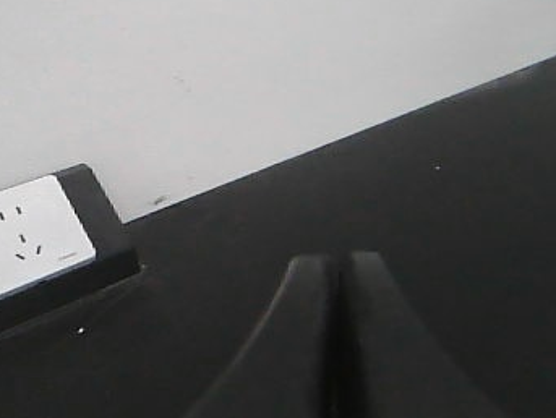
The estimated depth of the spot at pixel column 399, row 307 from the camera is 3.8 inches.
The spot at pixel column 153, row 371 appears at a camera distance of 21.4 inches.
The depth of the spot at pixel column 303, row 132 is 31.8 inches.
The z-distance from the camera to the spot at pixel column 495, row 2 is 35.0 inches.
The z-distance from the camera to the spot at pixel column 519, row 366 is 19.4 inches.
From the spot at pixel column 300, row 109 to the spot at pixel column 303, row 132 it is 1.0 inches.
